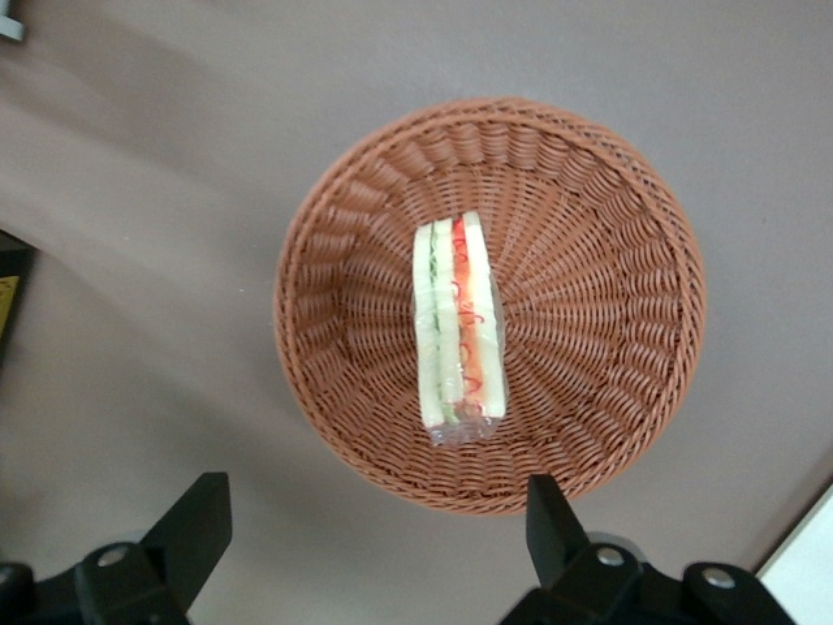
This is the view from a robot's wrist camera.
Looking at the picture, what's the actual width of the sandwich at (456, 328)? In inches, please. Round it. Tell me briefly.

Somewhere near 2 in.

